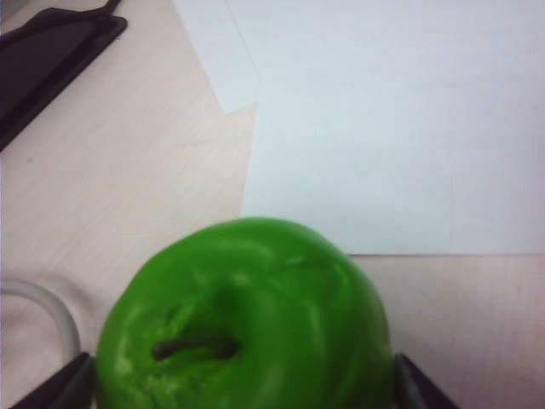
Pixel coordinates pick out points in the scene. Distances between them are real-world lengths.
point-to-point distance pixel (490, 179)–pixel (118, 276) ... 17cm
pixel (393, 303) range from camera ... 15cm
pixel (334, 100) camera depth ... 22cm
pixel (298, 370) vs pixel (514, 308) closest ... pixel (298, 370)
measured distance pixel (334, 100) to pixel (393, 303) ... 12cm
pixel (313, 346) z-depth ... 8cm
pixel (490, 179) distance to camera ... 17cm
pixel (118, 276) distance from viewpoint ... 18cm
